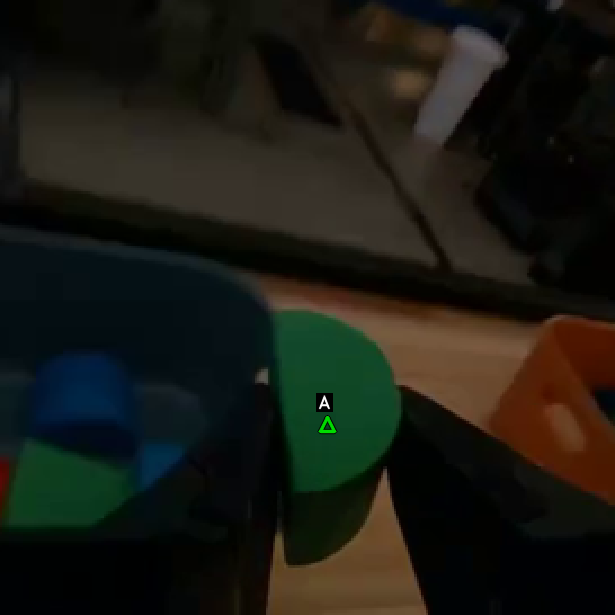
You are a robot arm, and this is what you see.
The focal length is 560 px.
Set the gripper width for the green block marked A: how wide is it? Just about 0.018 metres.
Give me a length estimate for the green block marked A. Somewhere around 0.042 metres.
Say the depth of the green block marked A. 0.088 metres from the camera.
